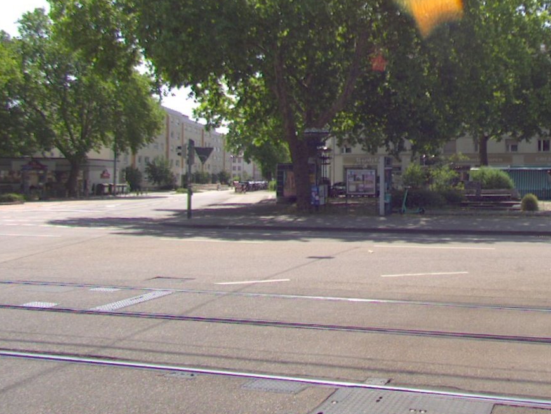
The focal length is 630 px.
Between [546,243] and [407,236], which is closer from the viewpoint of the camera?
[546,243]

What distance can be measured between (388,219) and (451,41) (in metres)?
8.70

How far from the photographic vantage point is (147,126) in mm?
71607

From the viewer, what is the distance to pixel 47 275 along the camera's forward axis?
35.2 feet

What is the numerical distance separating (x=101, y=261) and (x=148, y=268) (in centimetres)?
171

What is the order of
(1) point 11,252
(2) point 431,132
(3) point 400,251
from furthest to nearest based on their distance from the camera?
1. (2) point 431,132
2. (1) point 11,252
3. (3) point 400,251

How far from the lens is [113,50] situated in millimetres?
29167

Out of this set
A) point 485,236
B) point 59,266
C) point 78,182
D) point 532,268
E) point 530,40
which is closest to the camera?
point 532,268

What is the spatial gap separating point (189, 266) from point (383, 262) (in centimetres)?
336

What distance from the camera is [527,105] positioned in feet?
172

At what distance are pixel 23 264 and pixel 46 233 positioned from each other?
7.74 metres

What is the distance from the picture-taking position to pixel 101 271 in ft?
36.0

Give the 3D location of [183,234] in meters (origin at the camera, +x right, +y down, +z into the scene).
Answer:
(-2.56, 0.76, 19.51)

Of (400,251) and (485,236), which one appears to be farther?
(485,236)

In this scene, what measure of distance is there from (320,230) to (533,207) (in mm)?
12810

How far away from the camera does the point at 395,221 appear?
74.6ft

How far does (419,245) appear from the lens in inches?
596

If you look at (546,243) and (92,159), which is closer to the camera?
(546,243)

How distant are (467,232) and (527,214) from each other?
7.67 m

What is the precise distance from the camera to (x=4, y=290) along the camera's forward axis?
9.27 m

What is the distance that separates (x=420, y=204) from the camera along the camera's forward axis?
3062cm

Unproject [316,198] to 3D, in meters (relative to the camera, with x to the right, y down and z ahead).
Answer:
(1.96, -0.38, 29.66)

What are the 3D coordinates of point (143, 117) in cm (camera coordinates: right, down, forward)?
(-1353, -927, 7039)
